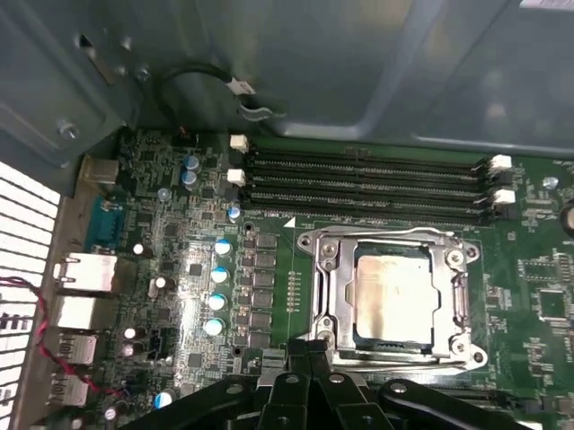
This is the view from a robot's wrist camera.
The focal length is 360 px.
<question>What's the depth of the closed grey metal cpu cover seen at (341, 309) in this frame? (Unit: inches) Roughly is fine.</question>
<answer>~7 in</answer>
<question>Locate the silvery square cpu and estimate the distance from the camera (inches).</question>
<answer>(394, 300), 7 in</answer>
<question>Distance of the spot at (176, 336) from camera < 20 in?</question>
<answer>yes</answer>
